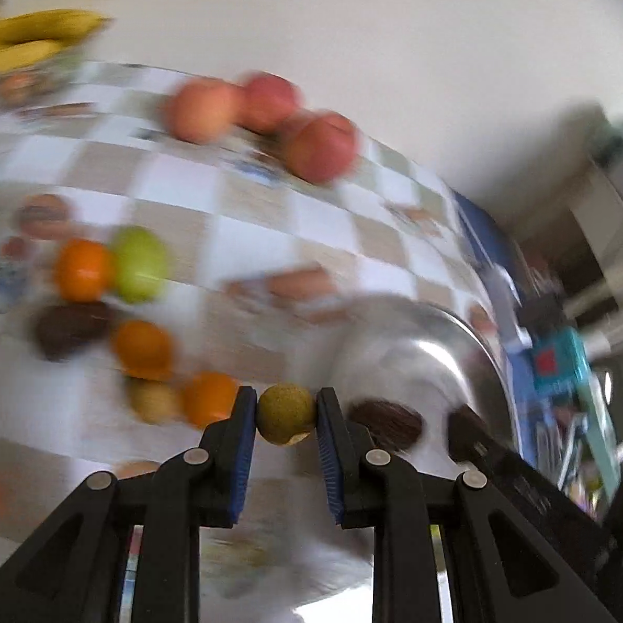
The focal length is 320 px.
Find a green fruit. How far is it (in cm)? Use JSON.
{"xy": [141, 260], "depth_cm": 17.0}
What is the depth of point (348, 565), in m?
0.170
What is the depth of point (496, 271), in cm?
37.9
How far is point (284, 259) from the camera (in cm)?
24.8
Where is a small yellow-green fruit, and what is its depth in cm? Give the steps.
Position in the image: (286, 411)
Opposite edges: (286, 383), (286, 445)
Size in pixels = 445 - 383 = 62 px
Real size ≈ 2.3 cm
Depth = focal length × real size / size in pixels = 320 × 2.3 / 62 = 11.9 cm
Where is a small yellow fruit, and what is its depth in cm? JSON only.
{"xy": [156, 401], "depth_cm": 15.6}
